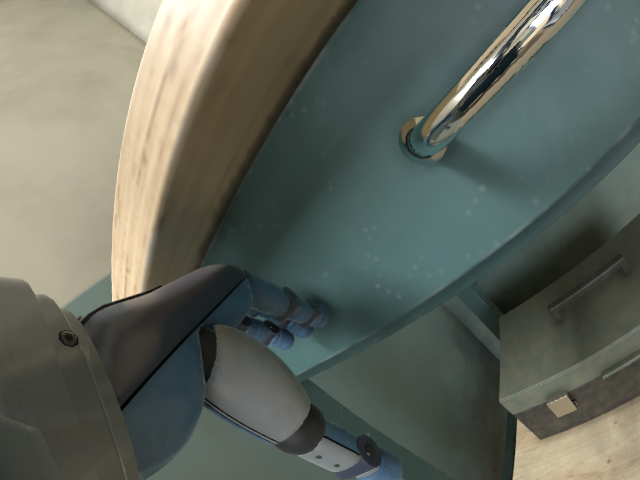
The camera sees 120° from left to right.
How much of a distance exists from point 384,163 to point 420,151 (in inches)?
1.43

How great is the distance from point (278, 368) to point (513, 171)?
0.370ft

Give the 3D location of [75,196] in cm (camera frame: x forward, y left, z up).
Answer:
(40.7, 42.4, 7.5)

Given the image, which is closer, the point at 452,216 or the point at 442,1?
the point at 442,1

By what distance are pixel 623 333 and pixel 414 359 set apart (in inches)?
17.76

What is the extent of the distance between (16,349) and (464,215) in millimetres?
146

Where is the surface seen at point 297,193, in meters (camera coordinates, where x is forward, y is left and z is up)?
(0.154, 0.011, 0.024)

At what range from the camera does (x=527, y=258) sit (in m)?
0.661

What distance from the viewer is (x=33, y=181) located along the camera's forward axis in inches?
14.31

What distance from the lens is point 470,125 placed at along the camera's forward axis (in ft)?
0.343

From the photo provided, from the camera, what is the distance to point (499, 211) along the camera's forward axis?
0.375 ft

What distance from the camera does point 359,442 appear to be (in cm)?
9.0

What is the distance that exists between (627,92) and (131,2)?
1.406 metres

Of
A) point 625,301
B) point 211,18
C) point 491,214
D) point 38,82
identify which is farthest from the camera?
point 38,82

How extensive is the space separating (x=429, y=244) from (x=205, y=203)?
0.387 feet

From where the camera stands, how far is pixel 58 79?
509mm

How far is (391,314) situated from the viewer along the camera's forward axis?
0.165 m

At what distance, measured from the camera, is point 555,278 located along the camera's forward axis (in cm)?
64.3

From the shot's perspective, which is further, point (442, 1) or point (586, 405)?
point (586, 405)

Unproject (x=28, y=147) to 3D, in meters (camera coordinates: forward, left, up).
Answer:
(0.382, 0.569, 0.180)

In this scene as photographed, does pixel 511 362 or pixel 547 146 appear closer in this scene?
pixel 547 146

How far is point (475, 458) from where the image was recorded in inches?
20.80

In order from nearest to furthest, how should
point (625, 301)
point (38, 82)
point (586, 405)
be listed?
1. point (625, 301)
2. point (586, 405)
3. point (38, 82)
